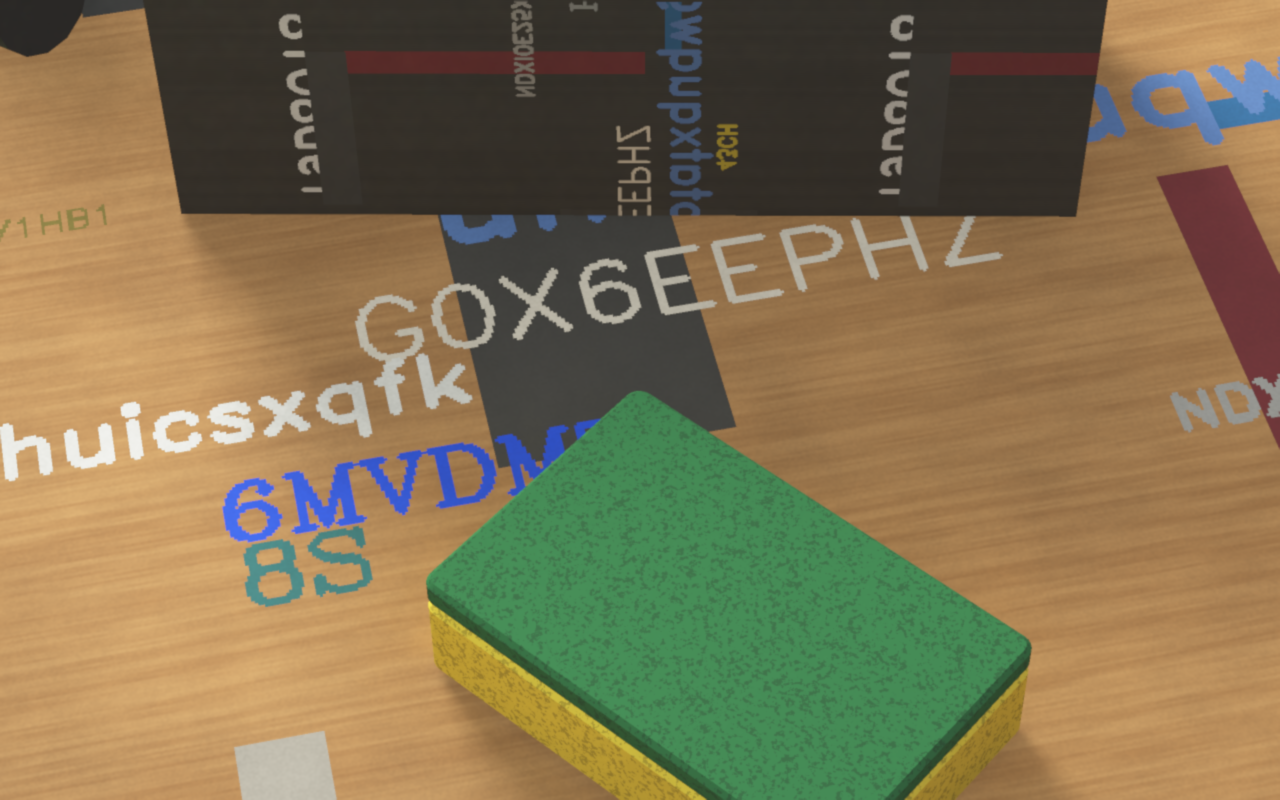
Q: how much behind the spot at column 957, row 725 is the spot at column 326, row 62
[centimeters] No need to be exact. Answer in a sentence.
A: The spot at column 326, row 62 is farther from the camera than the spot at column 957, row 725 by 8 centimetres.
Q: The sponge at column 719, row 631 is how far from the camera? [centimeters] No need to be exact. Answer in a sentence.
A: The sponge at column 719, row 631 is at a depth of 55 centimetres.
Q: i need the depth for the spot at column 430, row 583
[centimeters] No need to be exact. Answer in a sentence.
A: The camera sees the spot at column 430, row 583 at a depth of 56 centimetres.
Q: Give the depth of the spot at column 773, row 598 relative to the camera. [centimeters] No need to be exact. Answer in a sentence.
A: The camera sees the spot at column 773, row 598 at a depth of 56 centimetres.
Q: Farther one, the spot at column 524, row 125 or the spot at column 754, row 638? Answer in a sentence.
A: Checking the spot at column 524, row 125 against the spot at column 754, row 638, the farther from the camera turns out to be the spot at column 524, row 125.
Q: Tell me the distance between the camera and the spot at column 908, row 747. [centimeters] No need to be exact. Answer in a sentence.
A: Seen from the camera, the spot at column 908, row 747 lies at a depth of 54 centimetres.
